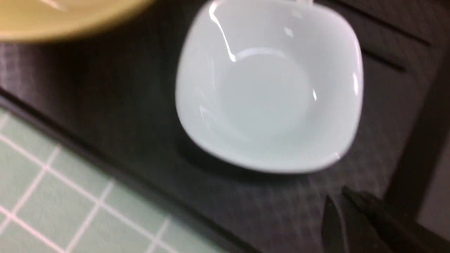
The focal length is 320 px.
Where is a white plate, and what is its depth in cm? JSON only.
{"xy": [269, 89], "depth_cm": 24.4}
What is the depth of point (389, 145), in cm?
23.8
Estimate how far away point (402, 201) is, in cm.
21.6
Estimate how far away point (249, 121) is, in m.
0.236
